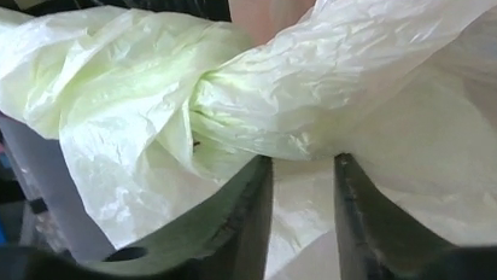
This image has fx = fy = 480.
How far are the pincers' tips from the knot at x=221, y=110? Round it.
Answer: approx. 0.03 m
